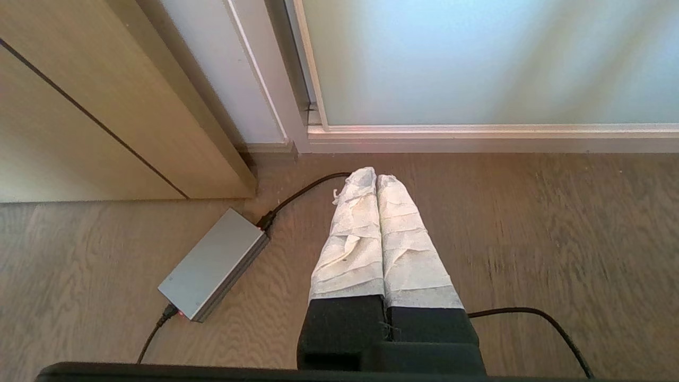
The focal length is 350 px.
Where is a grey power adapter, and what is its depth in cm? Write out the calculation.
Pixel: (212, 265)
Opposite edges: (176, 309), (249, 221)
Apparent size = sqrt((249 - 176)**2 + (309 - 221)**2) = 114 px
Real size ~ 20.7 cm
Depth = focal length * real size / apparent size = 350 * 20.7 / 114 = 63.6 cm
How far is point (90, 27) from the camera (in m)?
0.359
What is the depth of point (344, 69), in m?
0.596
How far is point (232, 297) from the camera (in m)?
0.686
